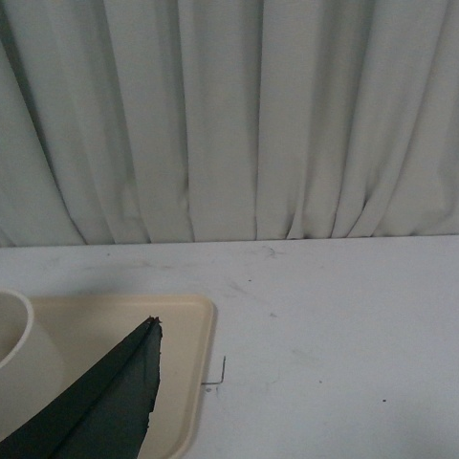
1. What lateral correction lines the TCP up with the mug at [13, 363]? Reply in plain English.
The lateral shift required before the jaws line up with the mug at [13, 363] is 21 cm to the left.
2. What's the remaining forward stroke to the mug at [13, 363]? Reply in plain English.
The remaining forward travel before the fingers are even with the mug at [13, 363] is 13 cm.
